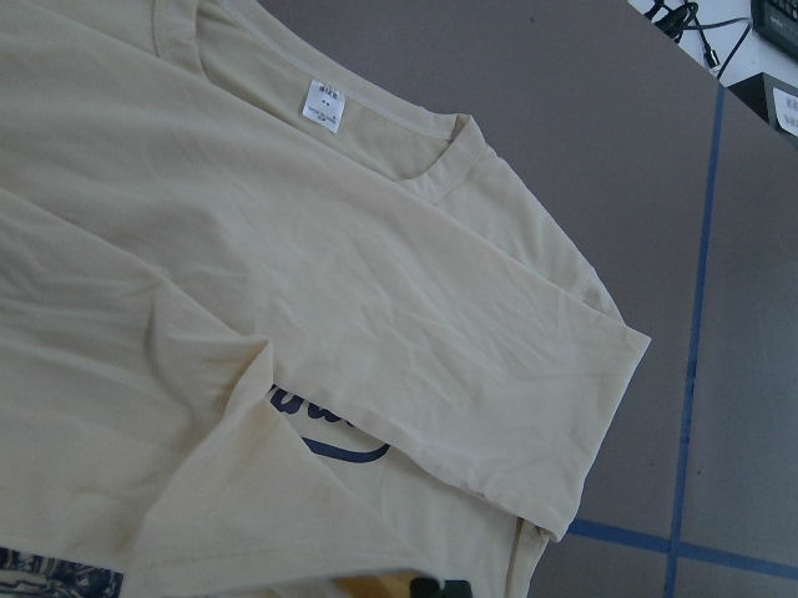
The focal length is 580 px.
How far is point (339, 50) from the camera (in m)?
0.314
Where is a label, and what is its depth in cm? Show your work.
Pixel: (326, 102)
Endpoints: (306, 100), (342, 112)
Apparent span = √((342 − 306)² + (112 − 100)²) = 38 px
Real span ≈ 1.9 cm
Distance = focal length × real span / apparent span = 580 × 1.9 / 38 = 29.0 cm
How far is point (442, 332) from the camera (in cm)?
32.2
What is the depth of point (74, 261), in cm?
23.0
